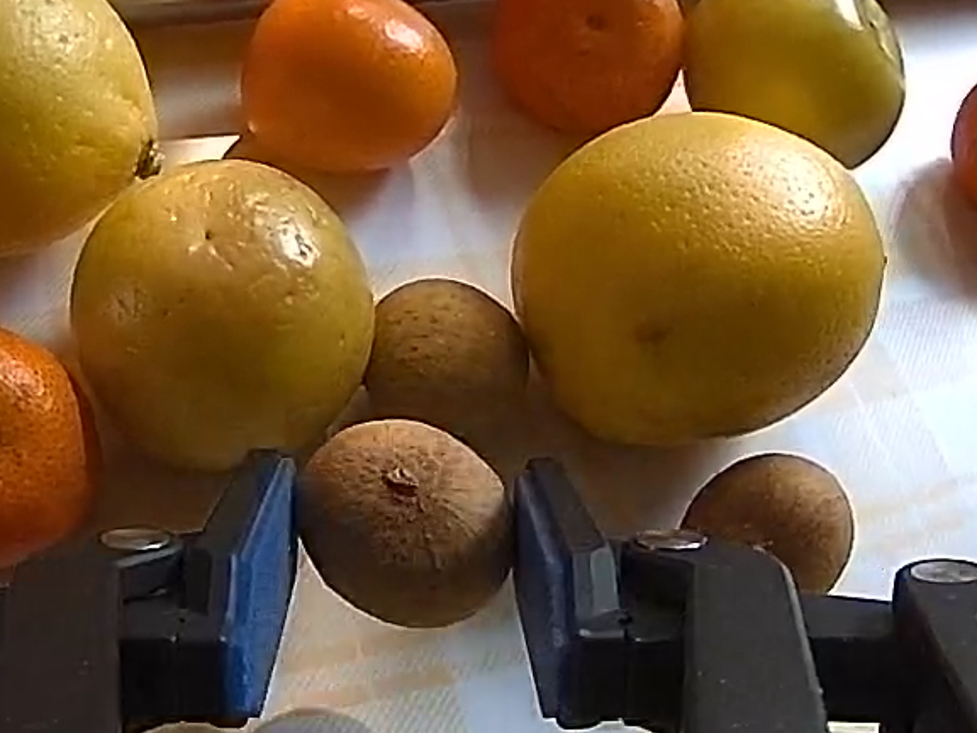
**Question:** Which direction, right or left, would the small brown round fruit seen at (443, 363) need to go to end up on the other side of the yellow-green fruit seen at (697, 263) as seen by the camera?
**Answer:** right

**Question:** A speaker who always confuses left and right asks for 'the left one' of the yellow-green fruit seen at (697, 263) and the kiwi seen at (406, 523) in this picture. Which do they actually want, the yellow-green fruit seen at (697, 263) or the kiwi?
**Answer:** the yellow-green fruit

